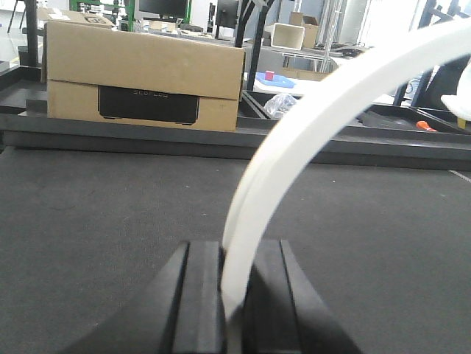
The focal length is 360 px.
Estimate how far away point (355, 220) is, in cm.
77.9
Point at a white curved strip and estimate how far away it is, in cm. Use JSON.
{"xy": [321, 113], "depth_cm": 8.3}
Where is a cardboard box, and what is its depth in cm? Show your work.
Location: (163, 81)
Edge pixels: (48, 69), (241, 85)
Apparent span = √((241 − 48)² + (85 − 69)²) = 194 px
True span ≈ 44.7 cm
Depth = focal length × true span ÷ apparent span = 360 × 44.7 ÷ 194 = 82.9 cm
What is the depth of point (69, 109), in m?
0.855
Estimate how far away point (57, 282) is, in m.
0.501
